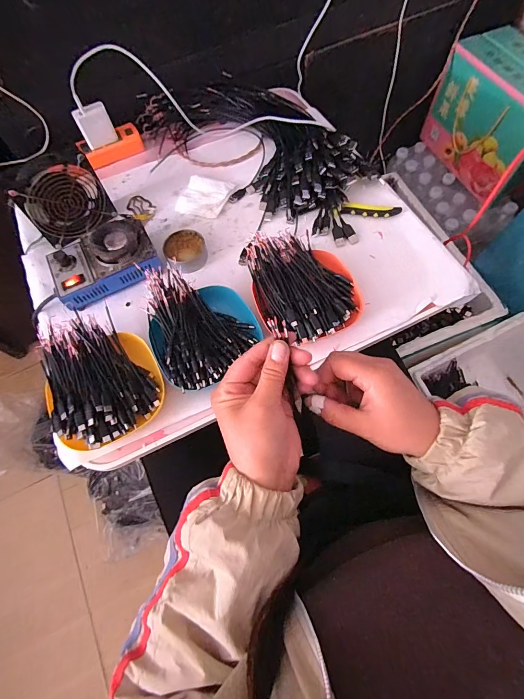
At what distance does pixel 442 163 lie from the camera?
98.4cm

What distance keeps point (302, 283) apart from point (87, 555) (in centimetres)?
86.3

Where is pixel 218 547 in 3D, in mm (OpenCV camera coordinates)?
(-32, 142, 249)

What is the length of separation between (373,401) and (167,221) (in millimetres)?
463

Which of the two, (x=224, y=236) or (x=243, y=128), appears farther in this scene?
(x=243, y=128)

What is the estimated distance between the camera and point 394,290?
50.1cm

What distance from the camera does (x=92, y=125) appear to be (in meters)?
0.593

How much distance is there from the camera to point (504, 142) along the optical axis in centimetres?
78.7

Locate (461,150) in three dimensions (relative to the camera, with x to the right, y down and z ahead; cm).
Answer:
(51.5, -51.2, 89.2)

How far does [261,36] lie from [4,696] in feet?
5.201

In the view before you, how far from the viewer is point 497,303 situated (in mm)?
802

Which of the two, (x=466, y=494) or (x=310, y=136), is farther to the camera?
(x=310, y=136)

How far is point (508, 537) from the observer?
0.244 meters

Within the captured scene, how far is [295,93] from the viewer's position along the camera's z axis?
66.7 cm

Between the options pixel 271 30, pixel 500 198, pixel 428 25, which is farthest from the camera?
pixel 500 198

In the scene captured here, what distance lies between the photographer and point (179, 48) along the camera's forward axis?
0.621m

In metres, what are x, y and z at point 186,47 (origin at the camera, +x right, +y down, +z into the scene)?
(-0.136, -0.543, 0.624)

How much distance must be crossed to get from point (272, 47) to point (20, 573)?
1451mm

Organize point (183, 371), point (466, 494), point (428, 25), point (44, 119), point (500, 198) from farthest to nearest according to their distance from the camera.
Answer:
1. point (500, 198)
2. point (428, 25)
3. point (44, 119)
4. point (183, 371)
5. point (466, 494)

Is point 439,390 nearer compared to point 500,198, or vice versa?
point 439,390

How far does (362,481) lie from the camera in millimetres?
498

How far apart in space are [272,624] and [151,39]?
83.4cm

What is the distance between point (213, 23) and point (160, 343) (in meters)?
0.595
